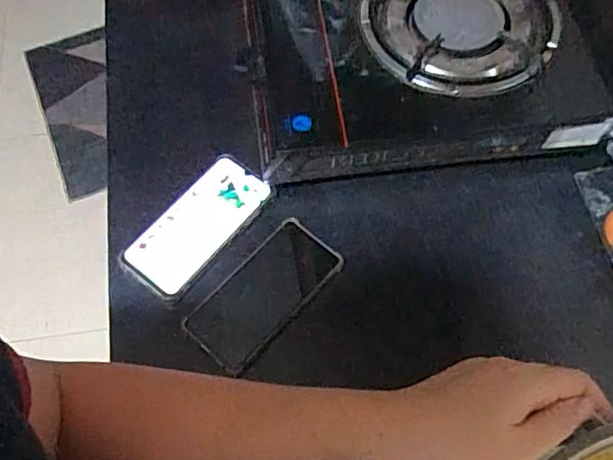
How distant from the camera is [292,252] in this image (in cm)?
61.1

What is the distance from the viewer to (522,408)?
332 millimetres

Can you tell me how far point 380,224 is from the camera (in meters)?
0.646

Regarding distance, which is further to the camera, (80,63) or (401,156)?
(80,63)

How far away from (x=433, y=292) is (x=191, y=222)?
0.266 m

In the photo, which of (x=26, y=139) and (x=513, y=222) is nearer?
(x=513, y=222)

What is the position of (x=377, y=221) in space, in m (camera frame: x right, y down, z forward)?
(0.076, -0.009, 0.646)

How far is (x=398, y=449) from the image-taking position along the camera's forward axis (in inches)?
13.02

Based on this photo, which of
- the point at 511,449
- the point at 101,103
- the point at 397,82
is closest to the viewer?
the point at 511,449

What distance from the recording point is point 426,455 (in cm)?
32.9

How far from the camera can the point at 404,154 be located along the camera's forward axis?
604 millimetres

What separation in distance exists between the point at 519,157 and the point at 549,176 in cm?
3.7

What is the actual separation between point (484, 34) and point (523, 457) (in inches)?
17.37

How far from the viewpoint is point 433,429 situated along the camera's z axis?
328 millimetres

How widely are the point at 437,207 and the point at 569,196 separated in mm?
134

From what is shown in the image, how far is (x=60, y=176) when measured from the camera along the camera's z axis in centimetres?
161.9

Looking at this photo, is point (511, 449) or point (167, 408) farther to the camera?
point (167, 408)

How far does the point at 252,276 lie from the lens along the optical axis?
1.964 ft

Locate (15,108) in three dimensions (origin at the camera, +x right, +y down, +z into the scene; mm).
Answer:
(-841, -352, 1707)

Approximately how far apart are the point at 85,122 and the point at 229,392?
1.494 meters

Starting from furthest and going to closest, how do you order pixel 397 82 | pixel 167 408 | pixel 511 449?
1. pixel 397 82
2. pixel 167 408
3. pixel 511 449

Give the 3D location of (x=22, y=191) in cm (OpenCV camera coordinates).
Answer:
(-79.6, -10.8, 164.5)

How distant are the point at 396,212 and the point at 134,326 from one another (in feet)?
0.977
